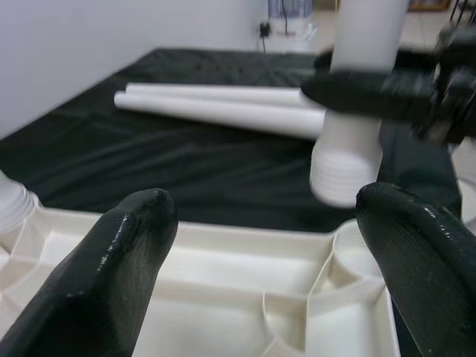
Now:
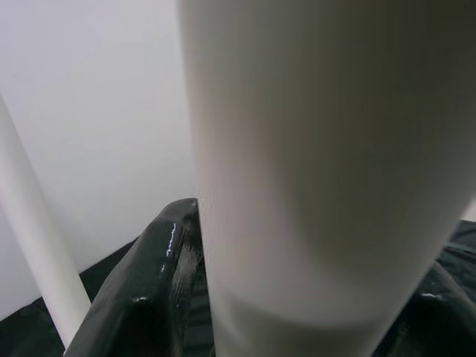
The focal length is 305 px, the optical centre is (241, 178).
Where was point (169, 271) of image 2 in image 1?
on the gripper
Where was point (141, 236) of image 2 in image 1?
on the gripper
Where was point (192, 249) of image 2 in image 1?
on the gripper
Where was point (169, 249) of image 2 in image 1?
on the gripper
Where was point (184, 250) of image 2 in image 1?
on the gripper
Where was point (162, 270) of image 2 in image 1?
on the gripper
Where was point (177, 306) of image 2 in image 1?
on the gripper
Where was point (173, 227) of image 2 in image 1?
on the gripper
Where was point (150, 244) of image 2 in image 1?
on the gripper
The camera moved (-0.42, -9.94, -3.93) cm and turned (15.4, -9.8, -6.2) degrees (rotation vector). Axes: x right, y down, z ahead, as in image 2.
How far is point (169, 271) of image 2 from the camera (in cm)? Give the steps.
In image 1: it moves with the camera, so can't triangulate
Depth ~ 6.1 cm
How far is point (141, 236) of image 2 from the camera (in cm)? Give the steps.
In image 1: it moves with the camera, so can't triangulate
Depth ~ 7.0 cm
